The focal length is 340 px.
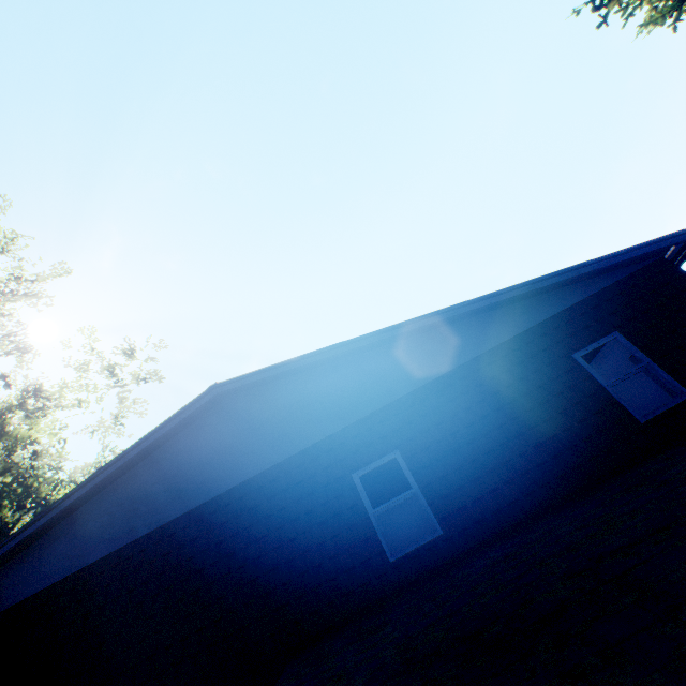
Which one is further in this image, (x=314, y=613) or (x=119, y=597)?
(x=119, y=597)

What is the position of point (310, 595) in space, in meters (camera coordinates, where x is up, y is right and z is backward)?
(-4.35, -0.56, -5.91)

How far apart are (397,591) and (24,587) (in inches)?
307

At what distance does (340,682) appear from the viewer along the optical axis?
12.9ft

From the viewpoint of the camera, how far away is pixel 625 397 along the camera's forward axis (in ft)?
34.0

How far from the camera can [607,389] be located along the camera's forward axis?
6.41 meters

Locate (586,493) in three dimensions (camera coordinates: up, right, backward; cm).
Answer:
(-248, 402, -565)

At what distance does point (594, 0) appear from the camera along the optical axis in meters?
8.77

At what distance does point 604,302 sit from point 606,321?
0.46 meters

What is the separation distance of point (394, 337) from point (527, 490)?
3751mm

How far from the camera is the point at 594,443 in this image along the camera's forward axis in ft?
19.8

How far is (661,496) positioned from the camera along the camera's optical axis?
4172mm

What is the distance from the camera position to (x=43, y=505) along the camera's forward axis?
41594 mm

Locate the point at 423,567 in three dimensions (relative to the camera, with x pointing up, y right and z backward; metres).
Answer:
(-3.75, 1.35, -5.72)

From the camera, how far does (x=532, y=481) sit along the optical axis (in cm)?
596

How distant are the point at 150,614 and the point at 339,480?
4.21 meters

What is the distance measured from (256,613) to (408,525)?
1036 cm

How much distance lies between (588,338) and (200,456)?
341 inches

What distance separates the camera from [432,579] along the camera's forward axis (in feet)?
18.3

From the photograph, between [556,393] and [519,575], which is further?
[556,393]

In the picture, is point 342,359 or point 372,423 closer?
point 372,423

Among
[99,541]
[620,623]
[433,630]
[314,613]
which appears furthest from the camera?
[99,541]

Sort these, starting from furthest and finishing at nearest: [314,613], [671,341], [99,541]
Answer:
[99,541]
[671,341]
[314,613]
